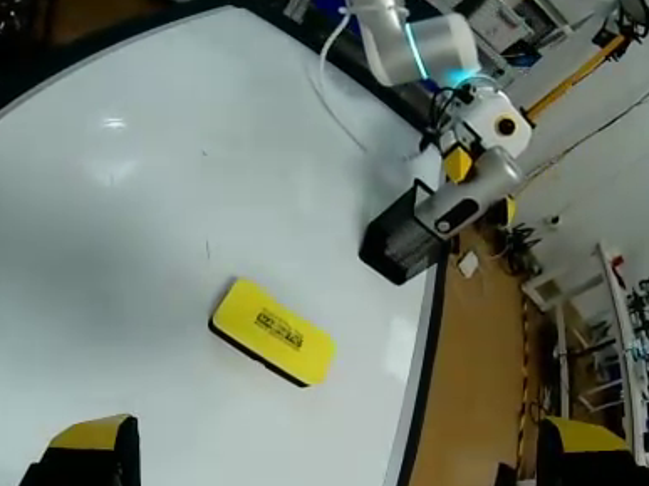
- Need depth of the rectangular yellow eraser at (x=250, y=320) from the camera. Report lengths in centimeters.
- Around 28.5 centimeters
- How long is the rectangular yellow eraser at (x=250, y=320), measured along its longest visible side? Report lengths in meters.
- Around 0.109 meters
